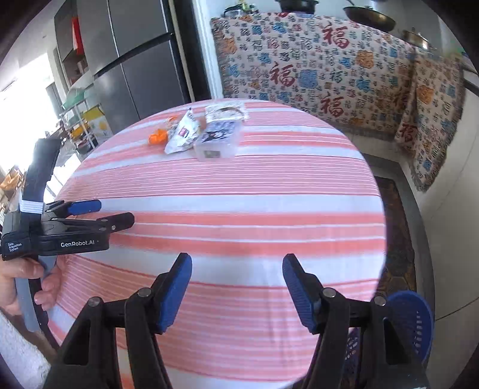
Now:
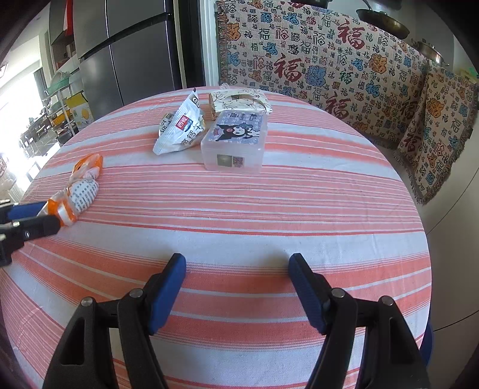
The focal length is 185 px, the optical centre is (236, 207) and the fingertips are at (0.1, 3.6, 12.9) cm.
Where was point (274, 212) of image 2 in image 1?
[237, 183]
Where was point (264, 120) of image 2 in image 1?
[238, 125]
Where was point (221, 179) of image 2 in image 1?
[207, 166]
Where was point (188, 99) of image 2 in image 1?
[185, 115]
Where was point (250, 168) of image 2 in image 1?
[226, 158]
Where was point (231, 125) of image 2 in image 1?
[214, 131]
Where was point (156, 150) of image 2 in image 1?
[167, 151]
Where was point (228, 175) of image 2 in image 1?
[212, 164]
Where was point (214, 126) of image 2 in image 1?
[203, 133]
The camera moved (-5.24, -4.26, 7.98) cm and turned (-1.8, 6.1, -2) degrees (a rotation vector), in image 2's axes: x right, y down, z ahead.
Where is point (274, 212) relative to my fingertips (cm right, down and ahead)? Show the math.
In image 1: (237, 183)
Lens distortion: small
Corrected for the turn = (237, 183) rotated by (1.8, -6.1, 2) degrees = (218, 177)
Shift in x = 218 − 274 = -56 px
Pixels from centre = 218 − 236 = -18 px
Depth = (focal length × move right − pixels from centre × move ahead) ÷ shift = (185 × (-5.24) − (-18) × 7.98) ÷ (-56) = (-969.4 − (-143.64)) ÷ (-56) = -825.76 ÷ (-56) = 14.7 cm
Right of the camera = (x − centre x) × depth ÷ focal length = (274 − 236) × 14.7 ÷ 185 = 3.0 cm
Down from the camera = (y − centre y) × depth ÷ focal length = (212 − 207) × 14.7 ÷ 185 = 0.4 cm
Offset = (right, down, depth) − fingertips = (3.0, 0.4, 14.7) − (0.1, 3.6, 12.9) = (2.9, -3.2, 1.8) cm
If I closed now, would that point be between the fingertips? no
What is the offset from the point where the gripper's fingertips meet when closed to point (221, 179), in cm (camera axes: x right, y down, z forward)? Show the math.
In image 1: (207, 166)
Lens distortion: small
Corrected for the turn = (207, 166) rotated by (1.8, -6.1, 2) degrees = (188, 157)
Shift in x = 188 − 221 = -33 px
Pixels from centre = 188 − 236 = -48 px
Depth = (focal length × move right − pixels from centre × move ahead) ÷ shift = (185 × (-5.24) − (-48) × 7.98) ÷ (-33) = (-969.4 − (-383.04)) ÷ (-33) = -586.36 ÷ (-33) = 17.8 cm
Right of the camera = (x − centre x) × depth ÷ focal length = (221 − 236) × 17.8 ÷ 185 = -1.4 cm
Down from the camera = (y − centre y) × depth ÷ focal length = (179 − 207) × 17.8 ÷ 185 = -2.7 cm
Offset = (right, down, depth) − fingertips = (-1.4, -2.7, 17.8) − (0.1, 3.6, 12.9) = (-1.5, -6.3, 4.9) cm
If I closed now, would that point be between the fingertips? no
